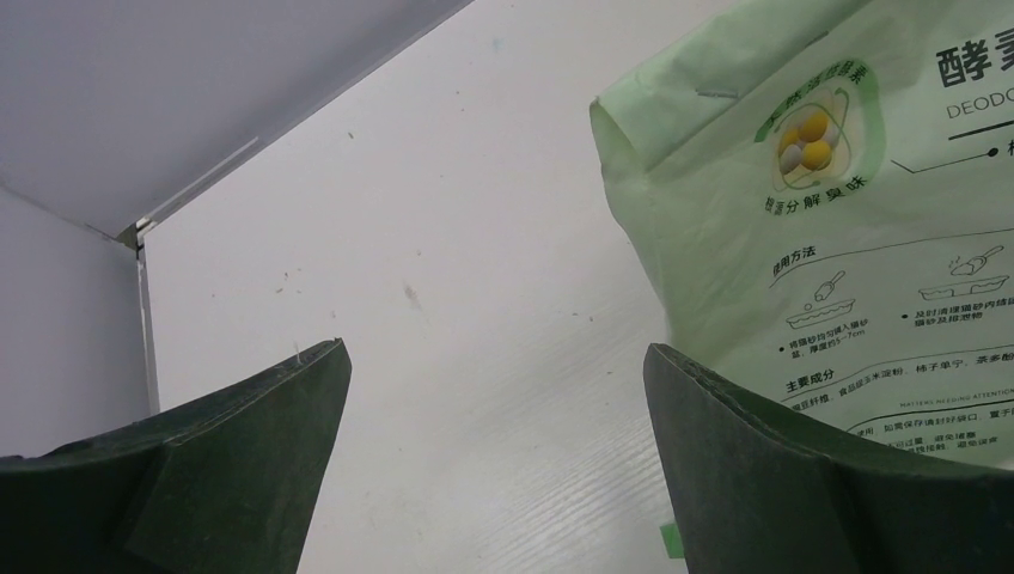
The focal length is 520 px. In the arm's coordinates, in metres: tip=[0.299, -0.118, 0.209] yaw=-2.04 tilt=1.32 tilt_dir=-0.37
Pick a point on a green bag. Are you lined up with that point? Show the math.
Green bag: pixel (804, 138)
Spot straight below the gripper: (621, 444)
Offset right in the image ≈ 0.093 m
Offset up in the image ≈ 0.063 m
Image right, in the arm's axes = (cos(yaw), sin(yaw)) = (cos(-2.04), sin(-2.04)) = (-0.452, -0.892)
Image up, in the arm's axes = (-sin(yaw), cos(yaw)) = (0.892, -0.452)
Move = offset right · image right + offset up · image up = 0.093 · (-0.452, -0.892) + 0.063 · (0.892, -0.452) = (0.014, -0.111) m
New position = tip + move = (0.299, -0.118) + (0.014, -0.111) = (0.313, -0.229) m
Length of the move = √(0.014² + (-0.111)²) = 0.112 m
Lined up (within 0.02 m)? 0.112 ≥ 0.02, so no
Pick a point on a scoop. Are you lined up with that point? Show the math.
Scoop: pixel (966, 269)
Spot straight below the gripper: (621, 444)
Offset right in the image ≈ 0.141 m
Offset up in the image ≈ 0.032 m
Image right, in the arm's axes = (cos(yaw), sin(yaw)) = (cos(-2.04), sin(-2.04)) = (-0.452, -0.892)
Image up, in the arm's axes = (-sin(yaw), cos(yaw)) = (0.892, -0.452)
Move = offset right · image right + offset up · image up = 0.141 · (-0.452, -0.892) + 0.032 · (0.892, -0.452) = (-0.035, -0.140) m
New position = tip + move = (0.299, -0.118) + (-0.035, -0.140) = (0.264, -0.258) m
Length of the move = √((-0.035)² + (-0.140)²) = 0.144 m
Lined up (within 0.02 m)? 0.144 ≥ 0.02, so no
